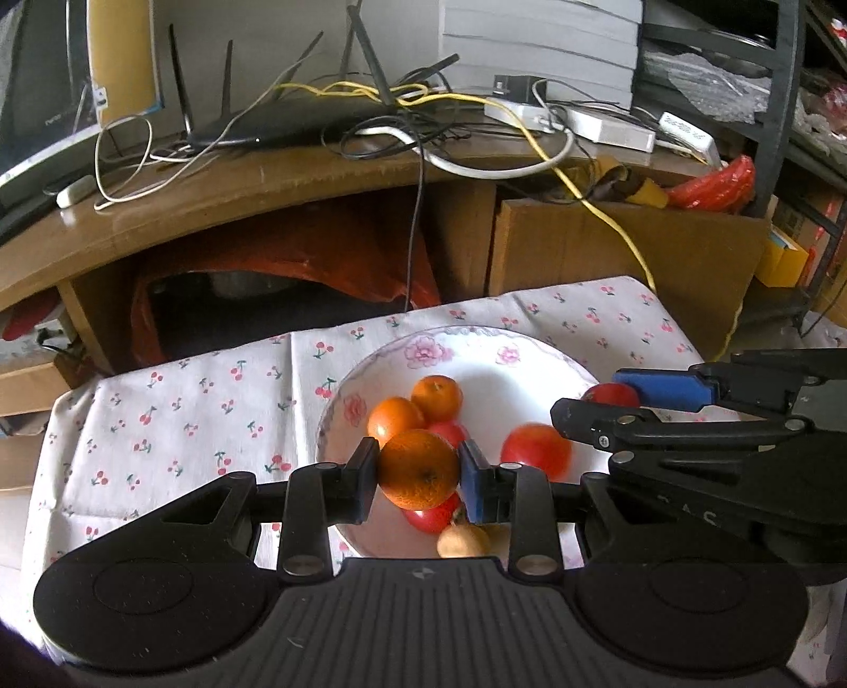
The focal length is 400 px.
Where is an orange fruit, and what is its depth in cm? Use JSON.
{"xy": [416, 467], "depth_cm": 13.4}
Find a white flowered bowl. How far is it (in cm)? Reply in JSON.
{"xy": [510, 376], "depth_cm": 27.1}
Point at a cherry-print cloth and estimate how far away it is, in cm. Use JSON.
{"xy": [131, 443], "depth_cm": 23.9}
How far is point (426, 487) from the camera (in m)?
0.133
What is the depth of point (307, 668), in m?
0.037
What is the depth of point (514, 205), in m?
0.304
